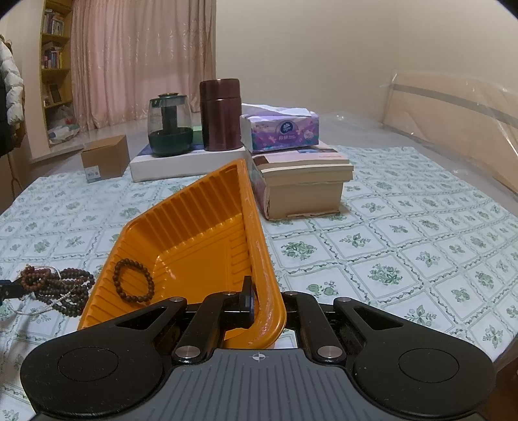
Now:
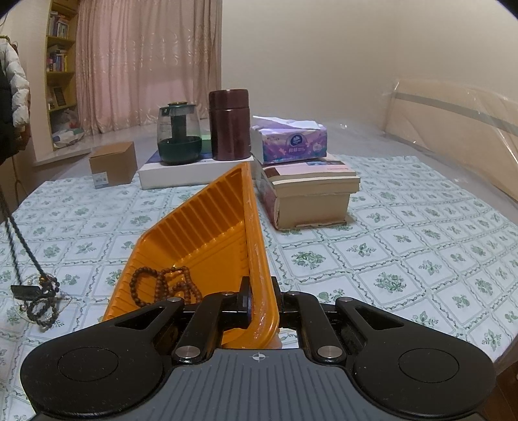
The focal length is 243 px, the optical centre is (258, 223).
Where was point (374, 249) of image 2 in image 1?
[369, 240]
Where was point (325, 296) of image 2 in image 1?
[316, 289]
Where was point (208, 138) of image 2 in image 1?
[199, 129]
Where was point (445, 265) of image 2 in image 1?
[444, 257]
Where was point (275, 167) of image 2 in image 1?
[265, 156]
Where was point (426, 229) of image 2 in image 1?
[424, 219]
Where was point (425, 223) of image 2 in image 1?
[423, 213]
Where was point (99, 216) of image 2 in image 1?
[89, 210]
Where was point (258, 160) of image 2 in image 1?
[248, 150]
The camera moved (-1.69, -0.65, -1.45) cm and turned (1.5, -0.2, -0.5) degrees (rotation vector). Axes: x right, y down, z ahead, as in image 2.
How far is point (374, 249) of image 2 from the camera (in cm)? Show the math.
Same point in image 1: (369, 240)
Lens distortion: too large to triangulate
Depth: about 38.2 cm
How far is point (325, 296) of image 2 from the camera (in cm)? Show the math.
Same point in image 1: (316, 289)
Lens distortion: small
Corrected for the turn = (316, 289) rotated by (-1.5, 0.2, 0.5) degrees = (317, 296)
Parallax in x = 317 - 325 = -8 px, too small to triangulate
Depth: about 29.8 cm
